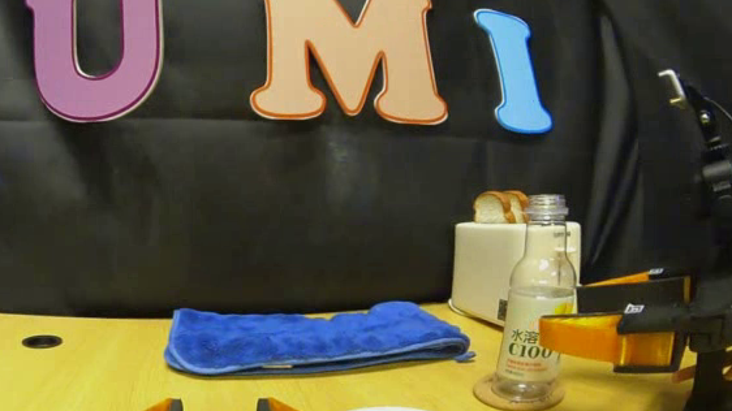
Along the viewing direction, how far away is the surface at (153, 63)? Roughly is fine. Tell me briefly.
Roughly 514 millimetres.
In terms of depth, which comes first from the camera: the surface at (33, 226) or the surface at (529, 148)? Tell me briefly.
The closer one is the surface at (33, 226).
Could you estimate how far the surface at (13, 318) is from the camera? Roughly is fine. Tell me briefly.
440 millimetres or so.
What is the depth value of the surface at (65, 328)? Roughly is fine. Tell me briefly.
Roughly 439 millimetres from the viewpoint.
